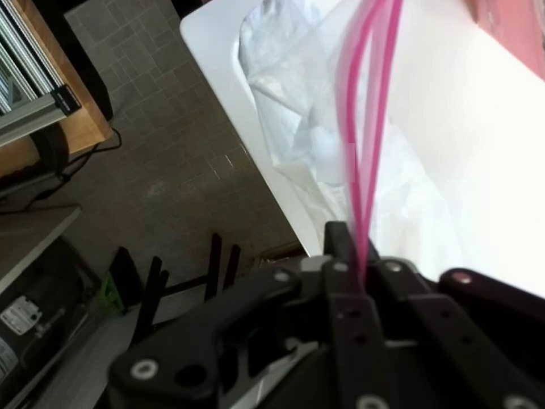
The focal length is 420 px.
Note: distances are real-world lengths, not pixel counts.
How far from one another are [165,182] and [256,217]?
38.2cm

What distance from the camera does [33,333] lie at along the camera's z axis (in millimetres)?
1643

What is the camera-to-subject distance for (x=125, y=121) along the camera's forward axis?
150.6 cm

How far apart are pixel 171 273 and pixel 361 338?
1852 millimetres

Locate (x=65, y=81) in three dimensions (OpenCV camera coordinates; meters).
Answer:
(-0.290, -0.173, 0.581)

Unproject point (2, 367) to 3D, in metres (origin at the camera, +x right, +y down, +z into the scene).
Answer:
(-1.009, 0.610, 1.538)

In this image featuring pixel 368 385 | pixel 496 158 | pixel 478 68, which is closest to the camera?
pixel 368 385

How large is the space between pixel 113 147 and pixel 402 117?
135.4 centimetres

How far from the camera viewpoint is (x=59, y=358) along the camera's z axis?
1717 mm

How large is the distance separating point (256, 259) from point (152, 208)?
472 mm

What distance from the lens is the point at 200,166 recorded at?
1.554m

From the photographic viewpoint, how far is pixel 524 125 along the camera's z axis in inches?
17.02

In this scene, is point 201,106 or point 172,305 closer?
point 201,106

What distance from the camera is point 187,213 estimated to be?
66.04 inches

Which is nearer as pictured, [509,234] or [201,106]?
[509,234]

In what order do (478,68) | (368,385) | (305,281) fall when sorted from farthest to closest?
(478,68) → (305,281) → (368,385)

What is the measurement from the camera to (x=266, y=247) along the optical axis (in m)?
1.709

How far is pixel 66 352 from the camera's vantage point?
71.18 inches

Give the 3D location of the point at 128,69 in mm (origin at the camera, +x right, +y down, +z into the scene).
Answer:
(-489, -456, 1404)

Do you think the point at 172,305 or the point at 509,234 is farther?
the point at 172,305

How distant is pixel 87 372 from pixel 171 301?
47.2cm

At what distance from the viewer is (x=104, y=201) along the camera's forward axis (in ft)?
5.635

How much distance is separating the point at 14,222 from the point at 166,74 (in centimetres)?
94.9
